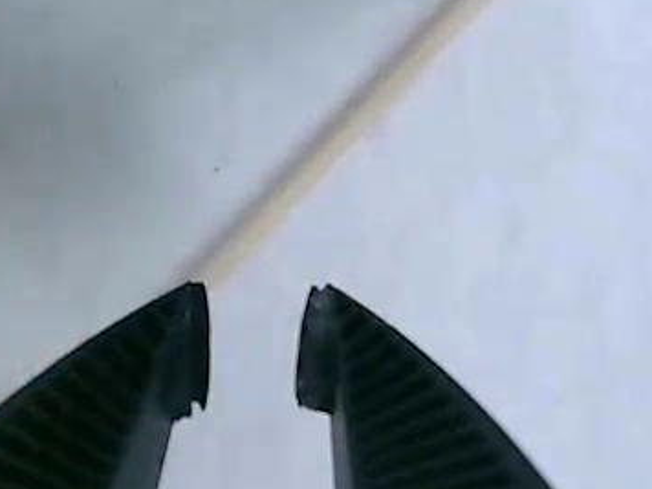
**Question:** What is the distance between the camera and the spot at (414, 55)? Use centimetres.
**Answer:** 18.1 centimetres

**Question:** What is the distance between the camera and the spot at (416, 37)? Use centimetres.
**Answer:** 18.1 centimetres

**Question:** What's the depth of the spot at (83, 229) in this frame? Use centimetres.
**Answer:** 17.6 centimetres

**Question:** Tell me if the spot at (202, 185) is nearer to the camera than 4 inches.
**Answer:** nope

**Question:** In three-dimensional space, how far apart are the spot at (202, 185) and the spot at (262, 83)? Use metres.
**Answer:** 0.026 metres

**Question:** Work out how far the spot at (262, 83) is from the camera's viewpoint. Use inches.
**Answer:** 7.0 inches

